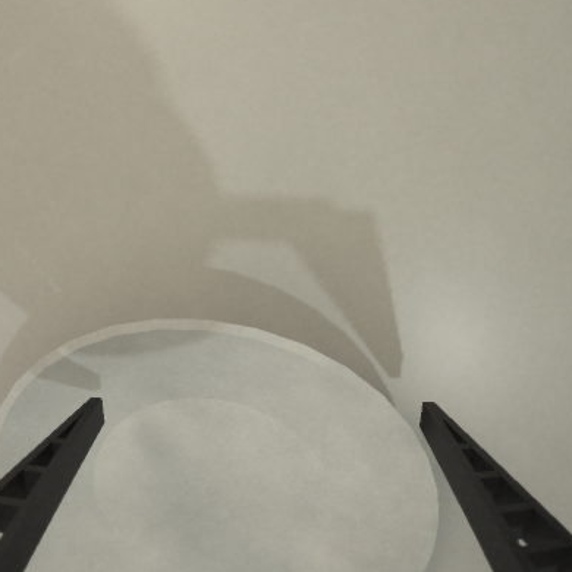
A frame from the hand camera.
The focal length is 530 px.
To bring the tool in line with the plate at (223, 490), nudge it left.
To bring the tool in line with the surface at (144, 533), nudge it left.
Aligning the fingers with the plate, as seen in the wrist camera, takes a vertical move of 4.1 centimetres down.
